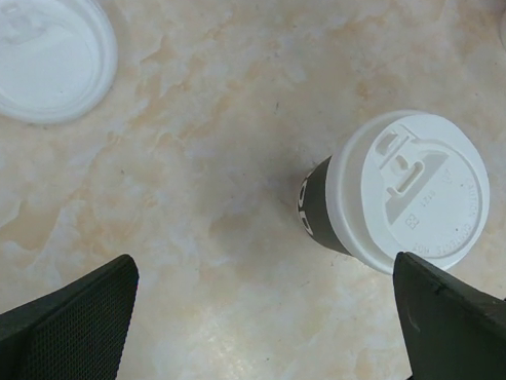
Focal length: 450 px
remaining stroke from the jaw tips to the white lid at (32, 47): 17.2 cm
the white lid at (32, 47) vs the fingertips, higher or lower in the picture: higher
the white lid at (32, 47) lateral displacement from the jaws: 14.6 cm to the left
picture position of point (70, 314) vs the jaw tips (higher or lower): lower
